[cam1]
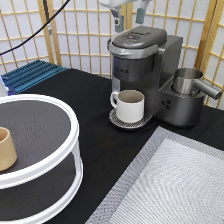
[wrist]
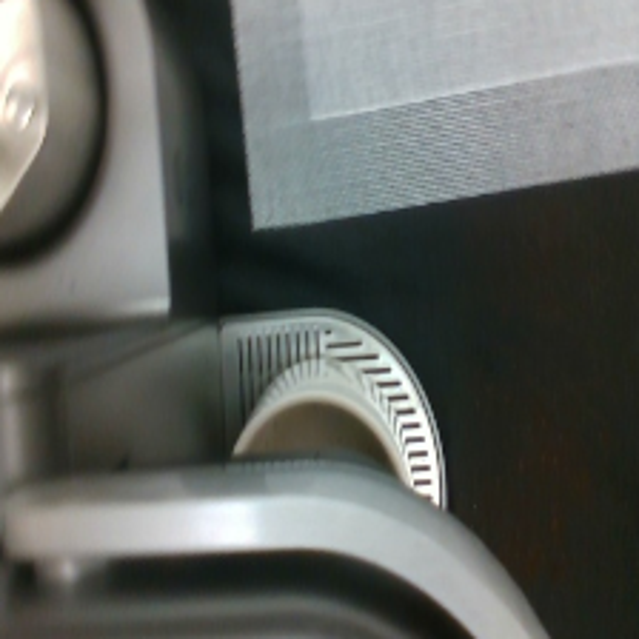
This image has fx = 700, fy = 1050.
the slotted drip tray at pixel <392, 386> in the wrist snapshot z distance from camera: 0.406 m
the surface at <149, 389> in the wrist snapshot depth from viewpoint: 0.269 m
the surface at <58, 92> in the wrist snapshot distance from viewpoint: 0.261 m
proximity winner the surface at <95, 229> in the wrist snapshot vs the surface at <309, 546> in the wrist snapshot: The surface at <309, 546> in the wrist snapshot
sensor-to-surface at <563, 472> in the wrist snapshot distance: 0.429 m
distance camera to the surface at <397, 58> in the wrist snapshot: 0.427 m
